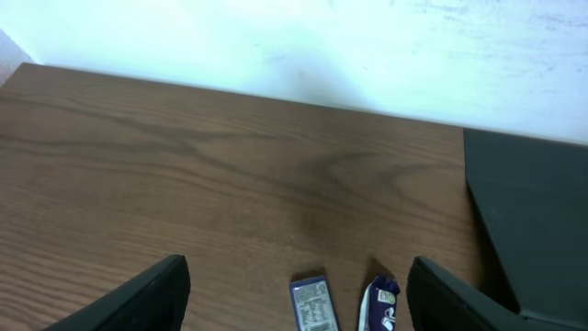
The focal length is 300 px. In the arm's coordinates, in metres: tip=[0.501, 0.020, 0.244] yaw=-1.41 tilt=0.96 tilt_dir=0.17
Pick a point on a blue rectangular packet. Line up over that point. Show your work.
Blue rectangular packet: pixel (378, 302)
Where the gripper would land: (295, 312)
Gap right in the picture ≈ 0.082 m
Gap up in the picture ≈ 0.008 m
Picture right, in the arm's axes = (cos(yaw), sin(yaw)) = (cos(-1.41), sin(-1.41)) = (0.160, -0.987)
Picture up, in the arm's axes = (-sin(yaw), cos(yaw)) = (0.987, 0.160)
Move = gap right × picture right + gap up × picture up = 0.082 × (0.160, -0.987) + 0.008 × (0.987, 0.160) = (0.021, -0.080) m
Target = tip + move = (0.501, 0.020) + (0.021, -0.080) = (0.522, -0.060) m
Length of the move = √(0.021² + (-0.080)²) = 0.083 m
Lined up before moving (within 0.02 m)? 0.083 ≥ 0.02, so no
